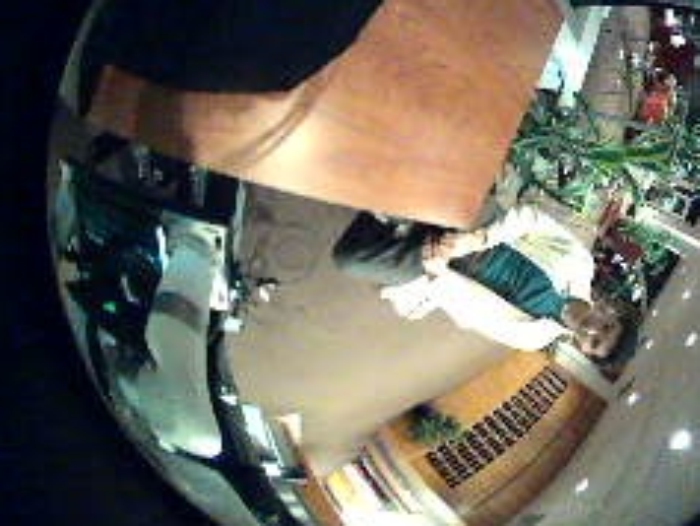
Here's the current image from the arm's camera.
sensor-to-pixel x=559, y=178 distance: 59 centimeters
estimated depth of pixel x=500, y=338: 72 centimeters
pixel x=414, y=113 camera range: 27 centimeters
